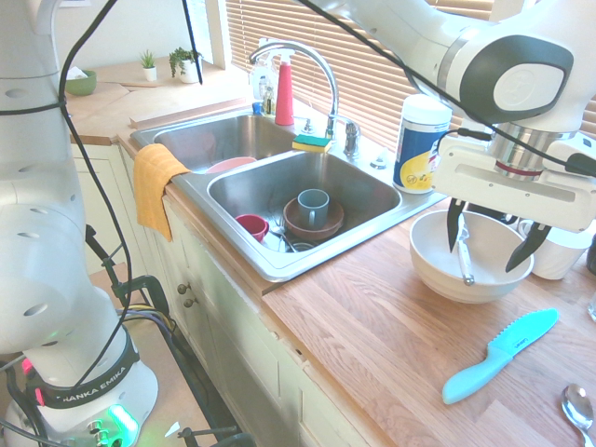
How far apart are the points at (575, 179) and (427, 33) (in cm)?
24.0
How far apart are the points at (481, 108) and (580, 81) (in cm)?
10.5
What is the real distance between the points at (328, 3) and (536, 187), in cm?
34.0
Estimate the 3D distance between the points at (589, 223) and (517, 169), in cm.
10.5
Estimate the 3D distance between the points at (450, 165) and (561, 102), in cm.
14.3
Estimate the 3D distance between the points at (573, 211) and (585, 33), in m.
0.203
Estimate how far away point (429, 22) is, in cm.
42.5
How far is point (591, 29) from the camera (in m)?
0.344
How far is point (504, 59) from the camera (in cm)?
33.6
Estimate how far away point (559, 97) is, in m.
0.364
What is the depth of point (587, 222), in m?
0.440
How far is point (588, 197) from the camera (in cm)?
42.7
